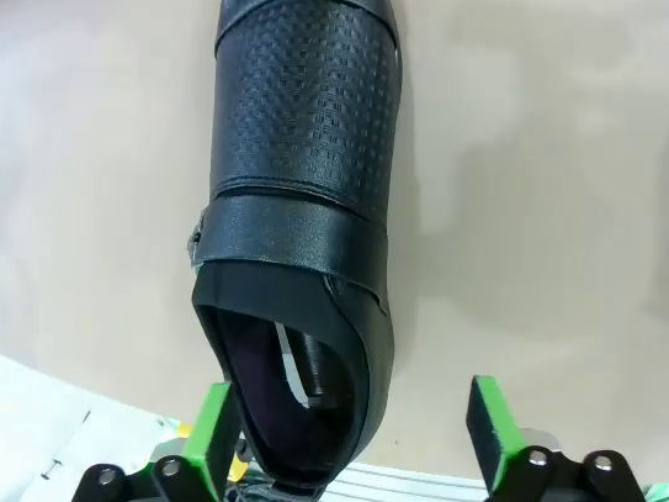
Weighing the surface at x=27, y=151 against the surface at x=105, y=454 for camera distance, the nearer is the surface at x=27, y=151.
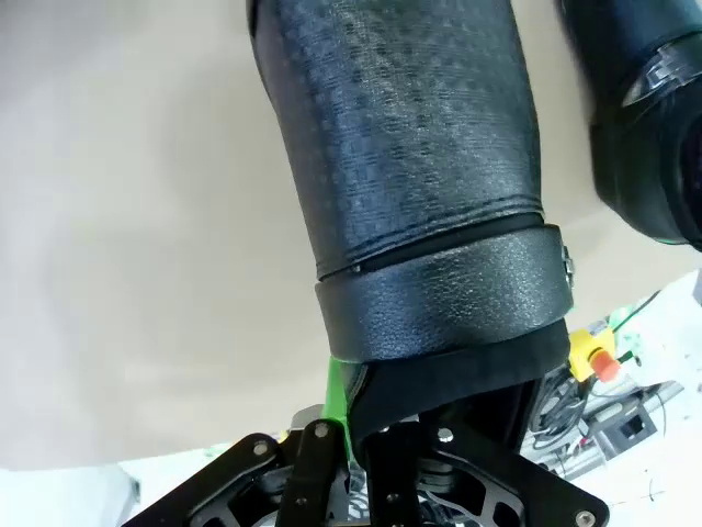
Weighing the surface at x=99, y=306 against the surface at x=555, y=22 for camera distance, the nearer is the surface at x=555, y=22.
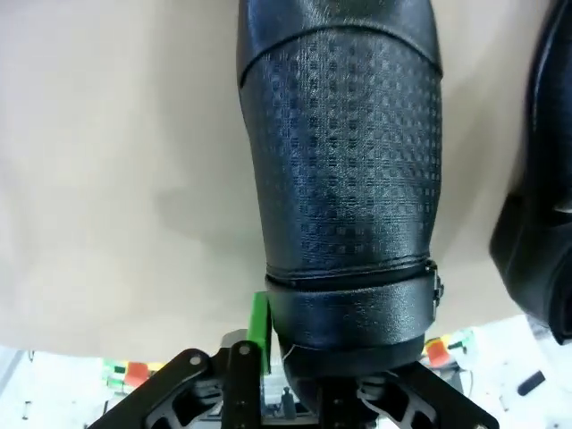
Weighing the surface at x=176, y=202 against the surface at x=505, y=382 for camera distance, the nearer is the surface at x=176, y=202.
